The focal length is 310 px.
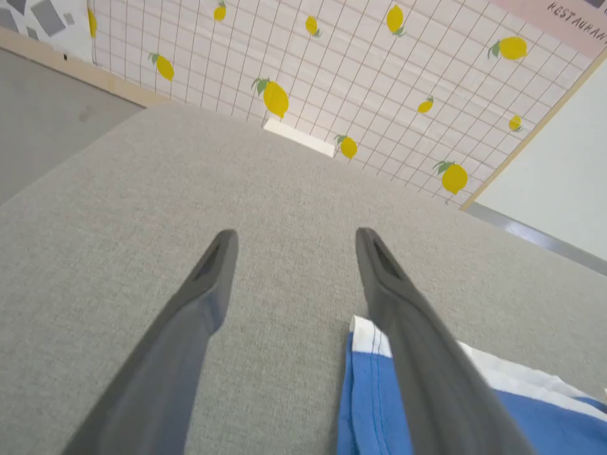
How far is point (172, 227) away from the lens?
0.264m

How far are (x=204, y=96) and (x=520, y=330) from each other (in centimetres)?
93.8

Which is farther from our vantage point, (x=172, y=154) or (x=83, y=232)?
(x=172, y=154)

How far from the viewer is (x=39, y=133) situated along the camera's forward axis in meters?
0.764

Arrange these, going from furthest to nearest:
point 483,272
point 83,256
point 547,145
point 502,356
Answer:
point 547,145
point 483,272
point 502,356
point 83,256

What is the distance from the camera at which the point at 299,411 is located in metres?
0.201

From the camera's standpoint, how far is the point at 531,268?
0.428m

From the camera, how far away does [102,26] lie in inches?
32.38

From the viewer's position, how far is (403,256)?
0.338 m

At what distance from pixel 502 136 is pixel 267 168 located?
784 millimetres

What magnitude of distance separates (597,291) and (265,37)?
2.803 feet

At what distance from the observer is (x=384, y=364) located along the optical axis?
0.234 metres

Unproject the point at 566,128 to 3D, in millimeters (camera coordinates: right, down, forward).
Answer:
(821, -310, 995)

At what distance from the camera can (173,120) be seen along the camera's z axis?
15.33 inches

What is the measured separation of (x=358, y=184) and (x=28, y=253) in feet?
1.159

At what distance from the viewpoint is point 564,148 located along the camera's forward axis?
3.402 feet

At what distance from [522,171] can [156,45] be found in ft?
4.091

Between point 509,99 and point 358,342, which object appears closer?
point 358,342

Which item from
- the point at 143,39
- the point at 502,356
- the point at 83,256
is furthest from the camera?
the point at 143,39

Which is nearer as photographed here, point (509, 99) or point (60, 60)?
point (509, 99)

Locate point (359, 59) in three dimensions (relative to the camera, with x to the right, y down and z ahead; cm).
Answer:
(14.1, -43.4, 79.6)

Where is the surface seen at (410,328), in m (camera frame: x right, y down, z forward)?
(0.028, 0.026, 0.085)

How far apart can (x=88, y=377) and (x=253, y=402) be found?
98mm
